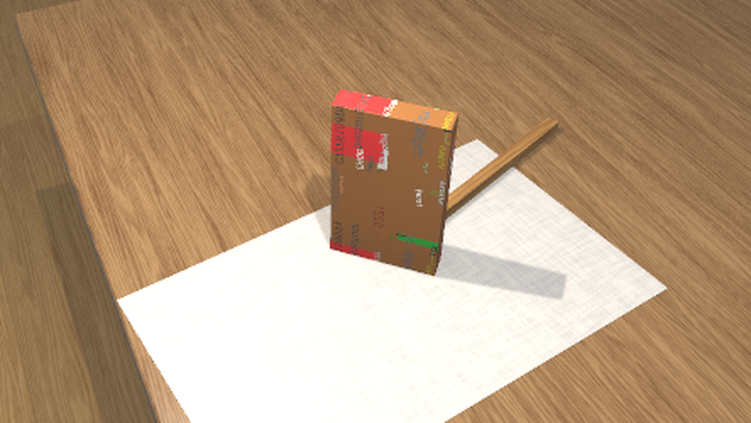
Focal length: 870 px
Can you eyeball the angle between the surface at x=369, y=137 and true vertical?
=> 0°
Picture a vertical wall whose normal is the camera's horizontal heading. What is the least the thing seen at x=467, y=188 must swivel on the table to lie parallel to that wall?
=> 48°
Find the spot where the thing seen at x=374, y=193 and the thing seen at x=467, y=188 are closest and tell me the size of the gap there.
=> 1.7 inches
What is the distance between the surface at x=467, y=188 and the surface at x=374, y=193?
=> 5.8 inches
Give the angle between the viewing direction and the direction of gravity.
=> 47°
